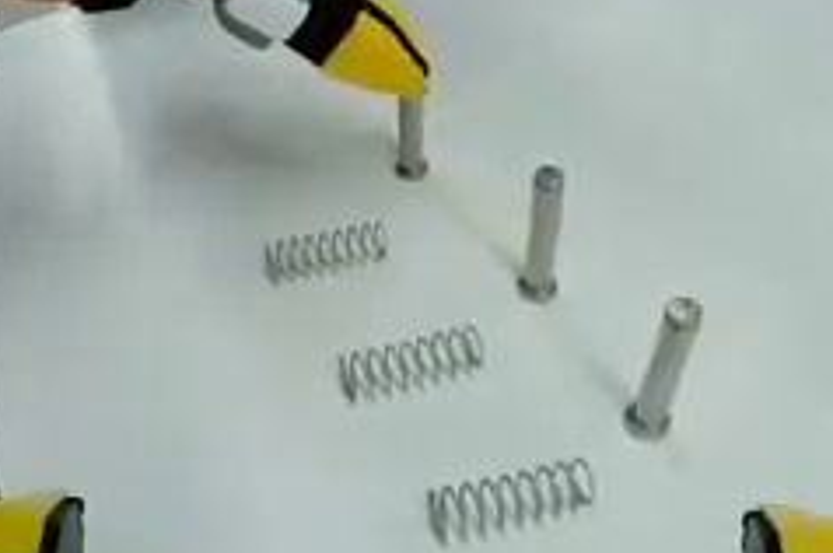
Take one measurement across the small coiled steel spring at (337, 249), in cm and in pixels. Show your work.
True size ≈ 5.4 cm
Edge pixels: (268, 264), (388, 239)
Size in pixels = √((388 - 268)² + (264 - 239)²) = 123 px
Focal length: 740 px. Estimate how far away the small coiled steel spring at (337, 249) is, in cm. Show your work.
Depth = focal length × true size / size in pixels = 740 × 5.4 / 123 = 32.5 cm
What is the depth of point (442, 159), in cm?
38.0
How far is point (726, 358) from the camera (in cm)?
26.4
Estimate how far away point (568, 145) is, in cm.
38.6
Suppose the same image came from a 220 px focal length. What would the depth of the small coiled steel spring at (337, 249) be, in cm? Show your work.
Depth = focal length × true size / size in pixels = 220 × 5.4 / 123 = 9.7 cm
